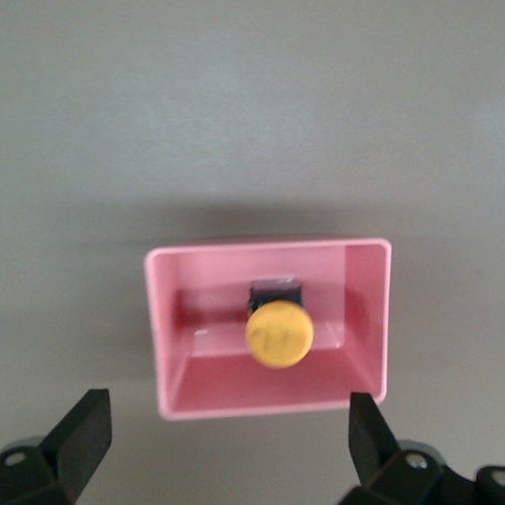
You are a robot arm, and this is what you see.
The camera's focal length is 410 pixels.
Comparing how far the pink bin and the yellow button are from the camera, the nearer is the yellow button.
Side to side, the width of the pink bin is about 144 mm.
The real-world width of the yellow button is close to 38 mm.
